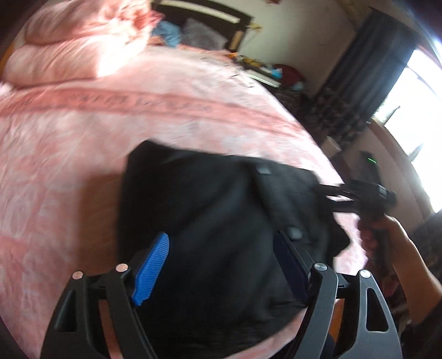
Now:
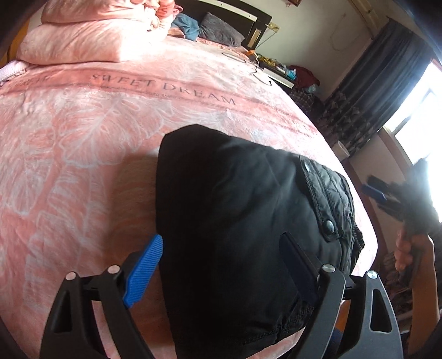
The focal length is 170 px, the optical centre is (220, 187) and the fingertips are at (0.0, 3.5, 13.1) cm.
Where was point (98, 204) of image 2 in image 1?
[76, 225]
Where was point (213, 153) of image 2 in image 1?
[158, 169]
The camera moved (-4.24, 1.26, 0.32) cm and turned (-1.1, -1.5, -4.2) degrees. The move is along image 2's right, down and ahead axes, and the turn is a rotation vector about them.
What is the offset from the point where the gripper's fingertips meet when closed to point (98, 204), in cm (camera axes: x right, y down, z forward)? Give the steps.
Same point in image 1: (76, 225)
Lens distortion: too large to triangulate
Depth by eye: about 15.8 cm
Right of the camera: about -14.1 cm
Down from the camera: about 2.0 cm
From the fingertips = (right, down, depth) - fingertips = (-14.1, 2.0, 15.8) - (0.0, 3.5, 13.1) = (-14.1, -1.5, 2.7) cm
Would closing now pinch that exact spot? no
